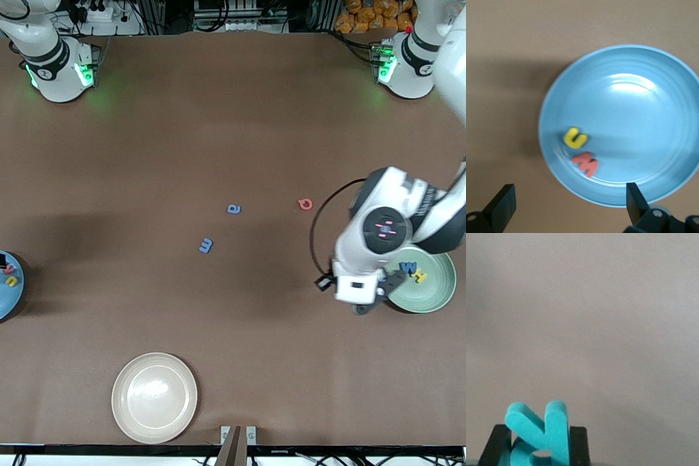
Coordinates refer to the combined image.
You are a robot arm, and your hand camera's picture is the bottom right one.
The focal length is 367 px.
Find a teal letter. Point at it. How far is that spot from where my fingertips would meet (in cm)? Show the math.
Where the fingertips would meet: pixel (539, 458), depth ≈ 16.4 cm
Teal letter: pixel (538, 441), depth ≈ 14.5 cm
Forward = object depth - fingertip depth = 14.5 - 16.4 = -1.9 cm
Right of the fingertips ≈ 0.1 cm
Down from the fingertips ≈ -1.4 cm
Straight-line distance = √(forward² + right² + down²) = √((-1.9)² + 0.1² + (-1.4)²) = 2.4 cm
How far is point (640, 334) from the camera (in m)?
0.262
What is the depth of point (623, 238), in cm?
25.0
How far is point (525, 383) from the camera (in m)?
0.274
